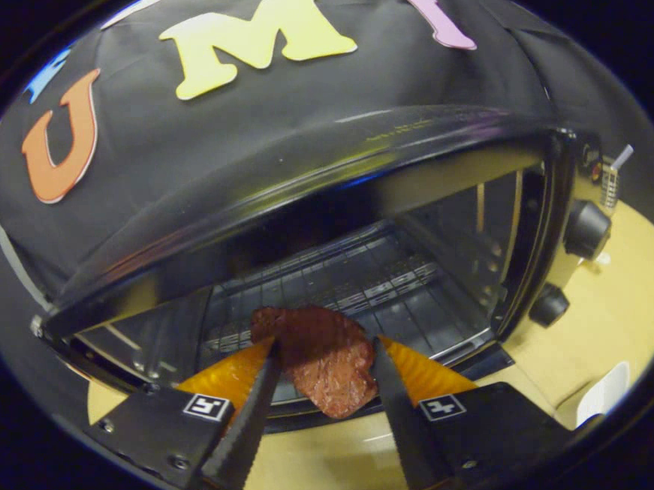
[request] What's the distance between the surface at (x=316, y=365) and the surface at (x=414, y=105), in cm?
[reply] roughly 52.3 centimeters
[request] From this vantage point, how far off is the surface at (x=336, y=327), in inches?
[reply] roughly 5.7 inches
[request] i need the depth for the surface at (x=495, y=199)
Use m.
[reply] roughly 0.100 meters
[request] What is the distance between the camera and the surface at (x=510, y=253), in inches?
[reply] roughly 4.1 inches
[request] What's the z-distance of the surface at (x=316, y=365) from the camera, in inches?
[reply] roughly 5.1 inches
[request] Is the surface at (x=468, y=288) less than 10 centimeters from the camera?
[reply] no
